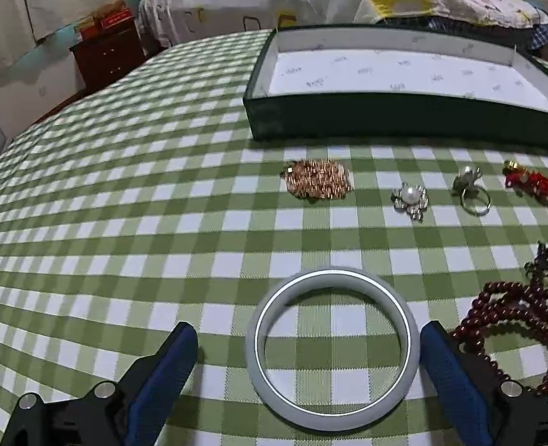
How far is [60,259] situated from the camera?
17.4 cm

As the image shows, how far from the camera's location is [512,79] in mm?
264

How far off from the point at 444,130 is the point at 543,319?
0.144 m

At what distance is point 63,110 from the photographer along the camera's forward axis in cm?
37.4

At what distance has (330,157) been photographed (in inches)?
7.61

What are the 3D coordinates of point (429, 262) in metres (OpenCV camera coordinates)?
(0.074, 0.018, 0.133)

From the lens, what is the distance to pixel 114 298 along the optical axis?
148 mm

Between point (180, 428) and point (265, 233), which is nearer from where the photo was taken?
point (180, 428)

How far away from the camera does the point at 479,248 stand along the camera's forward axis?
133 mm

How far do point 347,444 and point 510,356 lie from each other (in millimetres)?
81

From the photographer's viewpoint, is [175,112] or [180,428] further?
[175,112]

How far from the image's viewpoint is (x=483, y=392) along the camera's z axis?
5.7 centimetres

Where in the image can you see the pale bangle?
(332, 349)

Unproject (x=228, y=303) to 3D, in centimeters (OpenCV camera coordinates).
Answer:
(-2.1, 3.6, 13.7)

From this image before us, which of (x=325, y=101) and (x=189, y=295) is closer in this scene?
(x=189, y=295)

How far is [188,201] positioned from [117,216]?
54 mm

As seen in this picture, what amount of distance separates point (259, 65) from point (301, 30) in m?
0.133

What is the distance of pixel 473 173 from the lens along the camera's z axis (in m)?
0.149
